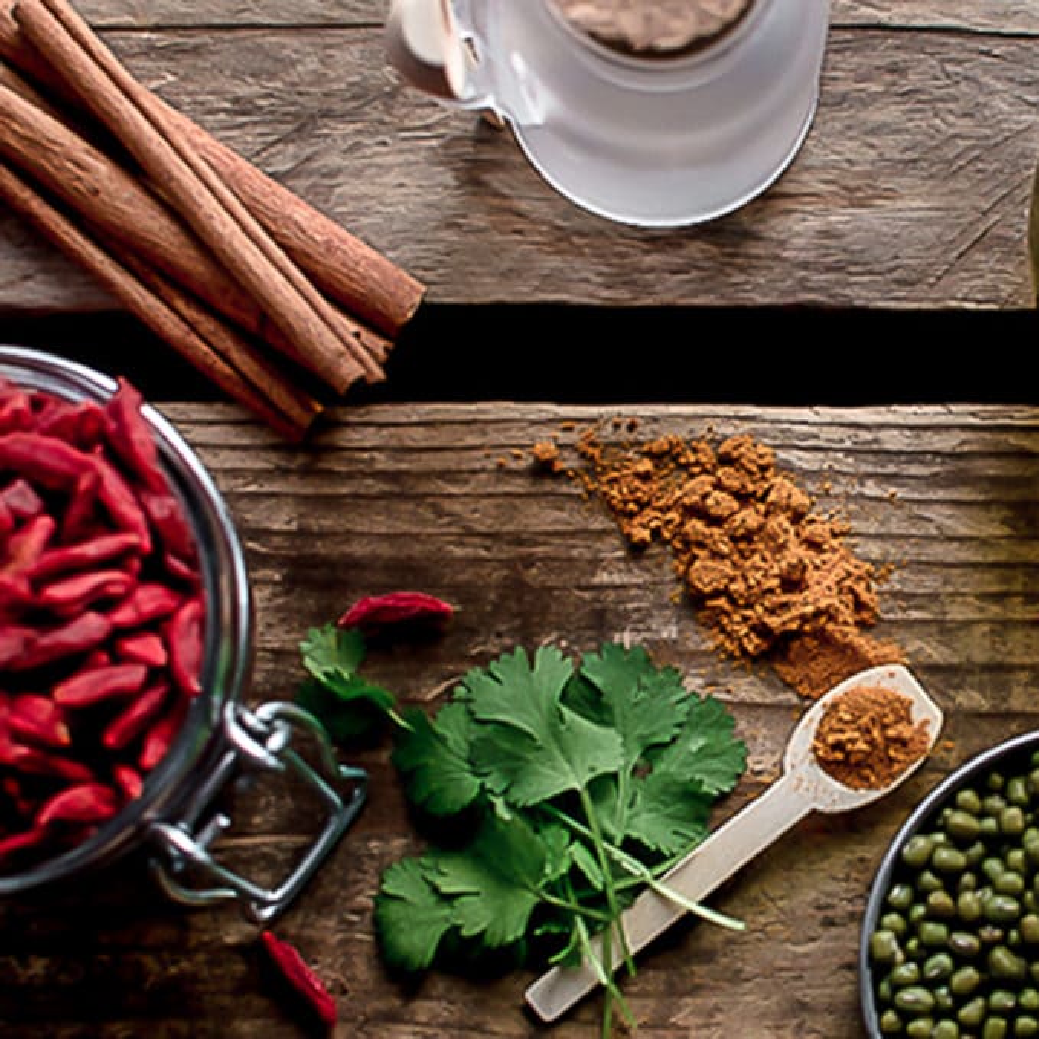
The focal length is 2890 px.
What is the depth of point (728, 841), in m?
0.445
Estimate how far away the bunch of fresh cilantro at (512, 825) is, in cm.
44.4
